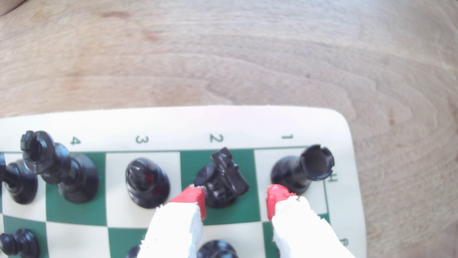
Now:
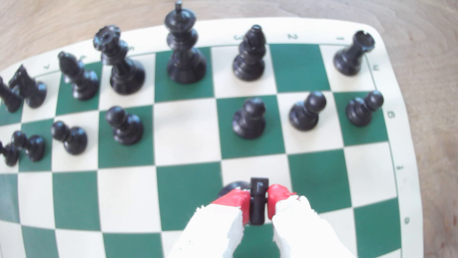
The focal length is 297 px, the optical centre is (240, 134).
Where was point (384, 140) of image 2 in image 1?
out of view
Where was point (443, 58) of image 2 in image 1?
[430, 142]
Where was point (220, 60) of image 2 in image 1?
[113, 173]
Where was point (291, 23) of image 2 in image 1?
[218, 114]
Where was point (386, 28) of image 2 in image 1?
[359, 110]
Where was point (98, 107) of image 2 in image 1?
[3, 210]
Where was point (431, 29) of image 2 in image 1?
[419, 101]
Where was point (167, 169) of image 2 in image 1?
out of view
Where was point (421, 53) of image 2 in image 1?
[401, 141]
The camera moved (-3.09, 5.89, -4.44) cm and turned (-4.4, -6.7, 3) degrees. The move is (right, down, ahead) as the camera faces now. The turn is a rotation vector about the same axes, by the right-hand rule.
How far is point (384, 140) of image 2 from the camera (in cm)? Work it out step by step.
Match in image 1: out of view, so can't triangulate
Depth ≈ 17.6 cm
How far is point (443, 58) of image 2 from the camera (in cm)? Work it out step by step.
Match in image 1: (430, 142)
Lens distortion: too large to triangulate
Depth ≈ 20.9 cm
